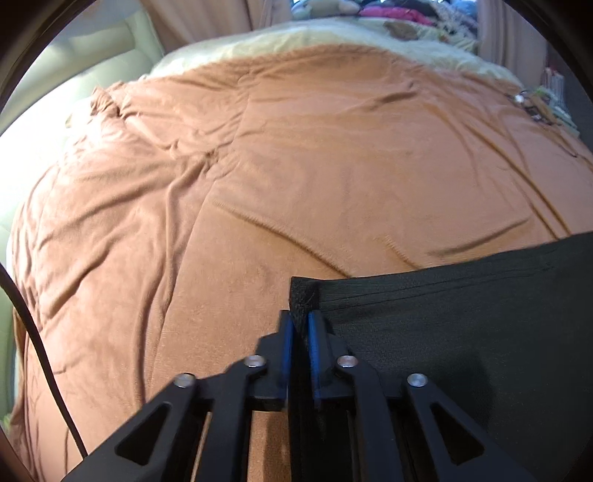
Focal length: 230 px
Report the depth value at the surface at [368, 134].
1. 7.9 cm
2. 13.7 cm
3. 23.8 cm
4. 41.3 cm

3

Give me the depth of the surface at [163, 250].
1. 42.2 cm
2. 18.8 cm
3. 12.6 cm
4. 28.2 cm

2

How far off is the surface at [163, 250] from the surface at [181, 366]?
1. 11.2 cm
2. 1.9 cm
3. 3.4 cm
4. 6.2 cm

1

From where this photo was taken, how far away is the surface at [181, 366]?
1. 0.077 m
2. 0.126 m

2

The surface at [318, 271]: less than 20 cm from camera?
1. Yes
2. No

1

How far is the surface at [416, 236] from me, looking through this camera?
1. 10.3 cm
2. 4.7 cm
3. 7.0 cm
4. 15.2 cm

4

